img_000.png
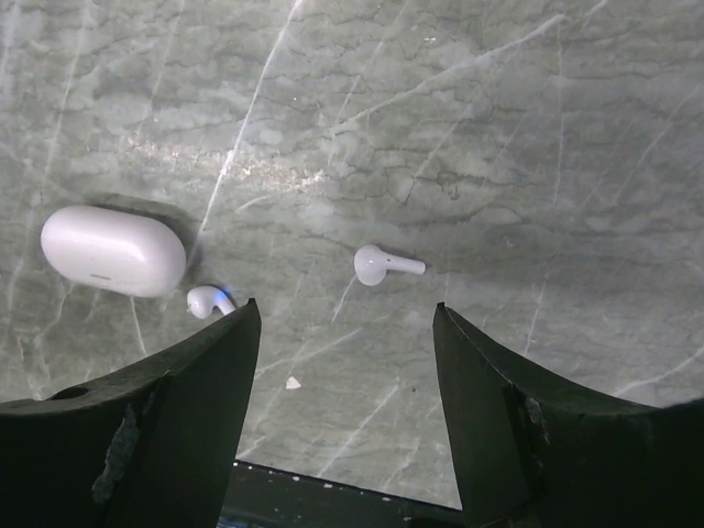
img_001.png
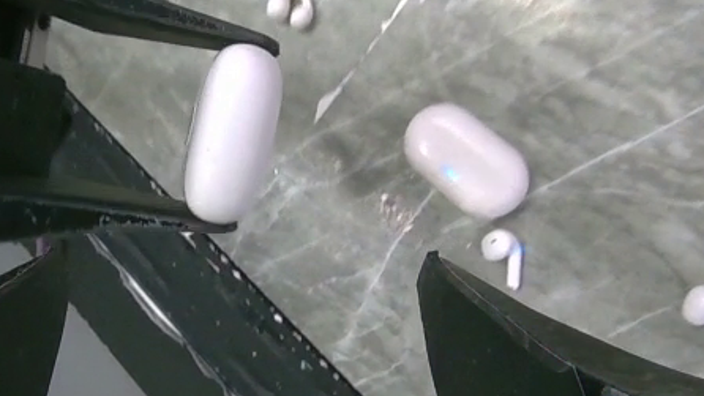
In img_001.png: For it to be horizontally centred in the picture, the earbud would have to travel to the left.
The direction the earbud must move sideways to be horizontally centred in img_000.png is right.
